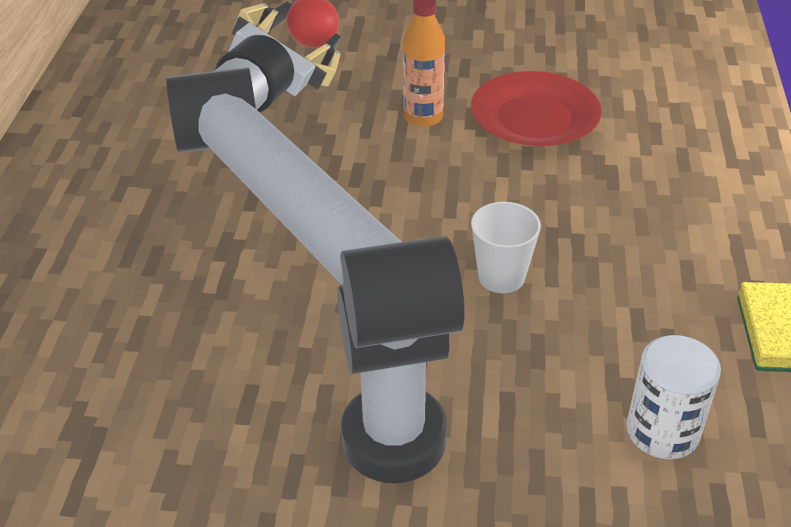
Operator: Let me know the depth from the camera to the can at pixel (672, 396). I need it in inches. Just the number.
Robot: 38.0
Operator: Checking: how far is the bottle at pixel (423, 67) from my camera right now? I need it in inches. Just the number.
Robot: 54.4
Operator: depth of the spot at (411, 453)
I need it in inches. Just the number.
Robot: 39.4
